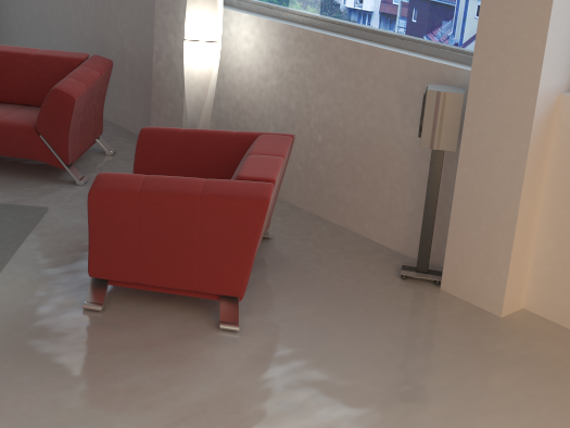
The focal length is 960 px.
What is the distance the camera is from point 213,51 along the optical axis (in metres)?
6.33

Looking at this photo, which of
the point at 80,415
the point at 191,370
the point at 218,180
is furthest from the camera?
the point at 218,180

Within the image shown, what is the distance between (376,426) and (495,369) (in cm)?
83

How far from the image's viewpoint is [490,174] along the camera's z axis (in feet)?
16.8

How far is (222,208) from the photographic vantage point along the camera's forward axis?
15.4ft

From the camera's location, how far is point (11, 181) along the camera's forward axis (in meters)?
6.53

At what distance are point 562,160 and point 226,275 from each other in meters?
1.80

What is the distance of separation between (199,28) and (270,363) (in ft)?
8.53

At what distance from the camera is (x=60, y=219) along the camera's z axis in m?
5.98

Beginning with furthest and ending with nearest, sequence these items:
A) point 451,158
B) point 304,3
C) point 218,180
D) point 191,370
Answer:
point 304,3
point 451,158
point 218,180
point 191,370

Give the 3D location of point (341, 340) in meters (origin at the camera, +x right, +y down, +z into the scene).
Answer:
(0.27, 0.62, 4.86)

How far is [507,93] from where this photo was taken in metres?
4.95

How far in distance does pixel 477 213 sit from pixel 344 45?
141 cm

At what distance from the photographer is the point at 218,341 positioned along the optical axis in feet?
15.5

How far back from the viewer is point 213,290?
4885 millimetres

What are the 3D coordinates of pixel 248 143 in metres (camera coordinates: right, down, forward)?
(-0.21, -0.40, 5.55)

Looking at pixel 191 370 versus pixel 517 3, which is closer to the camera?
pixel 191 370

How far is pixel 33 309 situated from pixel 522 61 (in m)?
2.75

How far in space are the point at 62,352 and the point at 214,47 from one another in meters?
2.60

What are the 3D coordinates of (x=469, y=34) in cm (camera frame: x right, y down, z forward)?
(102, -100, 543)

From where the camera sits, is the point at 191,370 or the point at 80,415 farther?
the point at 191,370

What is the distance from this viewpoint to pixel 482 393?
4528 millimetres

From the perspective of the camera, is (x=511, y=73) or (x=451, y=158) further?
(x=451, y=158)
